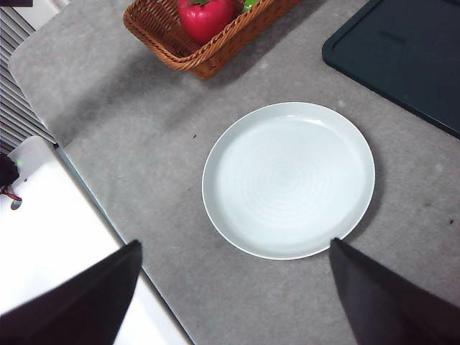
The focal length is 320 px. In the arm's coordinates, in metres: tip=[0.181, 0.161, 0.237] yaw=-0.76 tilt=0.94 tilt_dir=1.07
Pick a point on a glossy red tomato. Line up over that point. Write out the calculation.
Glossy red tomato: at (206, 17)
Spot straight below the gripper: (309, 316)
Error right in the picture ≈ -0.088 m
Error up in the picture ≈ 0.359 m
Picture right, in the arm's axes = (cos(yaw), sin(yaw)) = (cos(-0.76), sin(-0.76)) = (0.725, -0.689)
Picture up, in the arm's axes = (-sin(yaw), cos(yaw)) = (0.689, 0.725)
Move = error right × picture right + error up × picture up = -0.088 × (0.725, -0.689) + 0.359 × (0.689, 0.725) = (0.184, 0.321) m
New position = tip + move = (0.181, 0.161) + (0.184, 0.321) = (0.365, 0.482) m
Distance to move = √(0.184² + 0.321²) = 0.370 m
Lined up already (within 0.02 m)? 0.370 ≥ 0.02, so no
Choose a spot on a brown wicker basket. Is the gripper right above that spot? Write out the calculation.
Brown wicker basket: at (209, 54)
Spot straight below the gripper: (309, 316)
Error right in the picture ≈ -0.083 m
Error up in the picture ≈ 0.294 m
Picture right, in the arm's axes = (cos(yaw), sin(yaw)) = (cos(-0.76), sin(-0.76)) = (0.725, -0.689)
Picture up, in the arm's axes = (-sin(yaw), cos(yaw)) = (0.689, 0.725)
Move = error right × picture right + error up × picture up = -0.083 × (0.725, -0.689) + 0.294 × (0.689, 0.725) = (0.142, 0.270) m
New position = tip + move = (0.181, 0.161) + (0.142, 0.270) = (0.323, 0.431) m
Distance to move = √(0.142² + 0.270²) = 0.305 m
Lined up (within 0.02 m)? 0.305 ≥ 0.02, so no
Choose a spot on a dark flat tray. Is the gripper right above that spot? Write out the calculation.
Dark flat tray: at (402, 54)
Spot straight below the gripper: (309, 316)
Error right in the picture ≈ 0.139 m
Error up in the picture ≈ 0.277 m
Picture right, in the arm's axes = (cos(yaw), sin(yaw)) = (cos(-0.76), sin(-0.76)) = (0.725, -0.689)
Picture up, in the arm's axes = (-sin(yaw), cos(yaw)) = (0.689, 0.725)
Move = error right × picture right + error up × picture up = 0.139 × (0.725, -0.689) + 0.277 × (0.689, 0.725) = (0.292, 0.105) m
New position = tip + move = (0.181, 0.161) + (0.292, 0.105) = (0.473, 0.266) m
Distance to move = √(0.292² + 0.105²) = 0.310 m
Lined up (within 0.02 m)? 0.310 ≥ 0.02, so no
